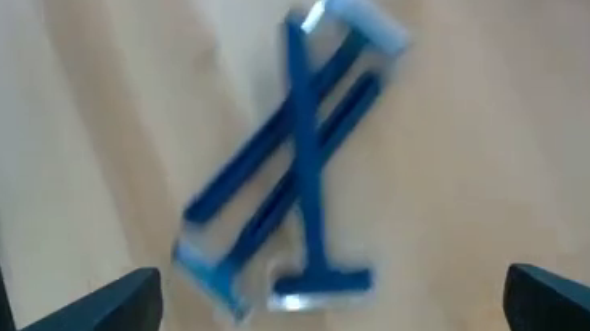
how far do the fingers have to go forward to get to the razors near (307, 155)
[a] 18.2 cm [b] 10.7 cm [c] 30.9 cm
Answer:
[b]
